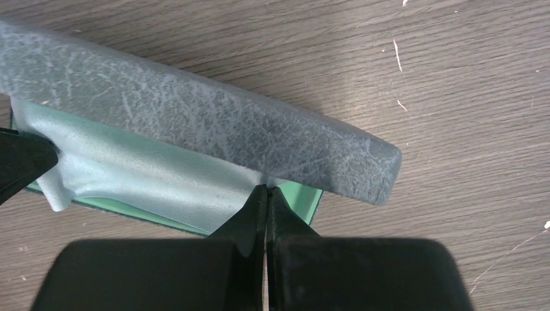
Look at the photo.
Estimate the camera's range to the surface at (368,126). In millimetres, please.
155 mm
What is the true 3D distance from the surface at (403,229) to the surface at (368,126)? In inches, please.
3 in
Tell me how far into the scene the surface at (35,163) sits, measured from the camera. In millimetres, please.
124 mm
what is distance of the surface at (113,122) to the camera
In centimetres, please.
7 cm
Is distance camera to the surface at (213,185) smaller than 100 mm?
No
